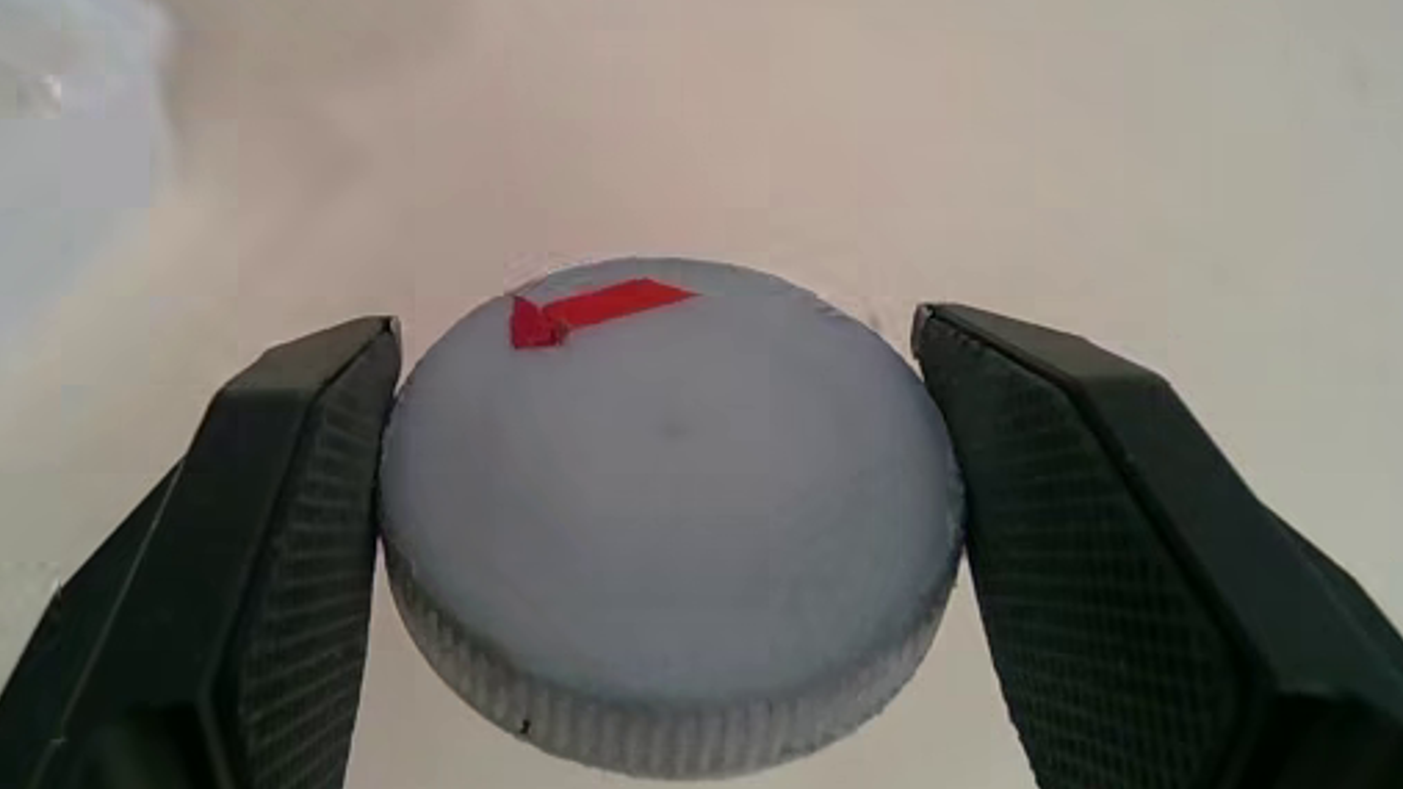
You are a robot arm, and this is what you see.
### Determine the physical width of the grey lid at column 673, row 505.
Around 1.8 inches, I'd say.

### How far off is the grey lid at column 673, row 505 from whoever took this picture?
Roughly 3.3 inches.

